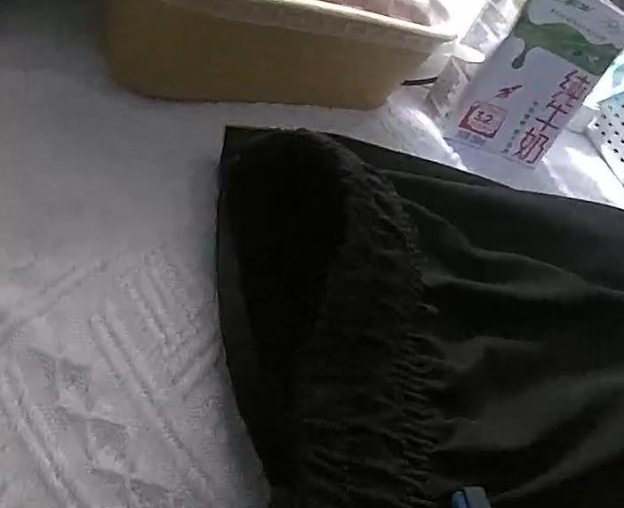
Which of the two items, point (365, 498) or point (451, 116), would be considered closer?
point (365, 498)

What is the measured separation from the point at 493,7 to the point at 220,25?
0.474 ft

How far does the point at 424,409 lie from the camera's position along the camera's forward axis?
0.126 metres

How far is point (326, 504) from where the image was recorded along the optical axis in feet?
0.338

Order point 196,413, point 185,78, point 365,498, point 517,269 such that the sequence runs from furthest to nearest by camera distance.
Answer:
1. point 185,78
2. point 517,269
3. point 196,413
4. point 365,498

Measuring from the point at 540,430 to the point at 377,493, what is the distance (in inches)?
2.09

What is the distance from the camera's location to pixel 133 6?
0.578 feet

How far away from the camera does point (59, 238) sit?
0.149 metres

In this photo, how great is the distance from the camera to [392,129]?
0.856 feet

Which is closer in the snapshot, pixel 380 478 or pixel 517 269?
pixel 380 478

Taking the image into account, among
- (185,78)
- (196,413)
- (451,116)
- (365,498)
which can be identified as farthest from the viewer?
(451,116)

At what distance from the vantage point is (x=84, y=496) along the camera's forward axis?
0.341 ft

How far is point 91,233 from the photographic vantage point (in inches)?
6.07

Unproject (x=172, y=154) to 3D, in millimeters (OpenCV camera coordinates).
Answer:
(-50, -37, 190)

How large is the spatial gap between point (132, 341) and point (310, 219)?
5.9 centimetres

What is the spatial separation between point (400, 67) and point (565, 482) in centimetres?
19.1

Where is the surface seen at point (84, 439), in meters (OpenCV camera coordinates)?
(-0.054, 0.040, 0.113)

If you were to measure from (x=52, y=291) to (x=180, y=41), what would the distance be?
10.4 cm

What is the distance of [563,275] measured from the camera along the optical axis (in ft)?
0.540

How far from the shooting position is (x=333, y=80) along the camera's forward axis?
23.6 centimetres

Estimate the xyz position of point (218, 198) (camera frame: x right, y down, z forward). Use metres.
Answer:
(-0.030, -0.018, 0.171)

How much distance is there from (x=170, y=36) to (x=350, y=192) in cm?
9.9

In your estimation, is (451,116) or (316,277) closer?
(316,277)
